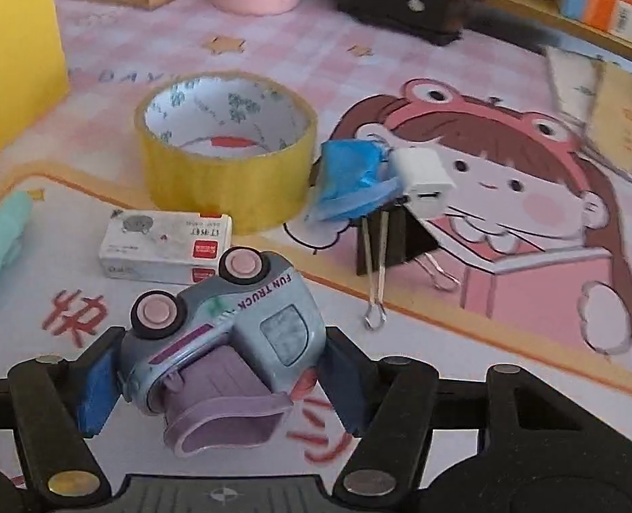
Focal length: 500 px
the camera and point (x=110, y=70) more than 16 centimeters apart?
yep
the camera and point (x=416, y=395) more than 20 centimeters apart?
nope
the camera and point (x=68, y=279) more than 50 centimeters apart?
nope
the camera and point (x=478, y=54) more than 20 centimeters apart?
yep
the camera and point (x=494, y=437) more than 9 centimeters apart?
nope
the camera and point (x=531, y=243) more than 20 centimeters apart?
yep
